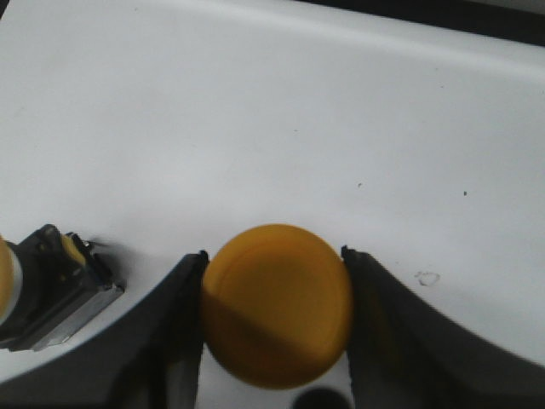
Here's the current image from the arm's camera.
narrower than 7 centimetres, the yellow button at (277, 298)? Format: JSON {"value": true}
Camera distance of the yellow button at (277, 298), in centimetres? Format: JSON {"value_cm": 10}
